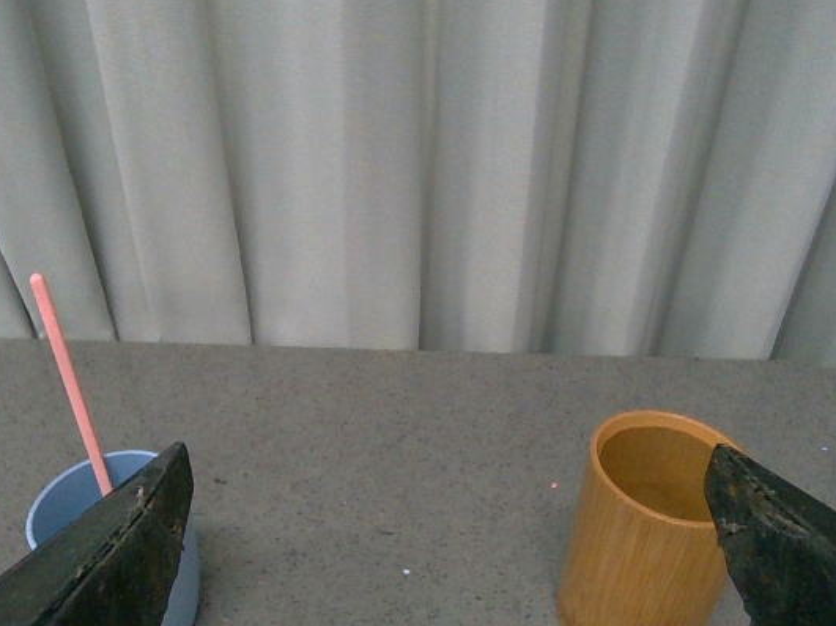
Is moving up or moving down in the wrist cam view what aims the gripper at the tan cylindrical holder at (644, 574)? Go down to aim at the tan cylindrical holder.
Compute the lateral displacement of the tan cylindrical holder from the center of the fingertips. 12.1 cm to the right, approximately.
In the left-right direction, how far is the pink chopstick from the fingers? Estimate: 17.8 cm to the left.
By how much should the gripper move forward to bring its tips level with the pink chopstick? About 19.7 cm.
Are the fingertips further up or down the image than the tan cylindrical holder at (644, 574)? In the image, the fingertips appear further up.
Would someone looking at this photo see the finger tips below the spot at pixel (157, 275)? Yes.
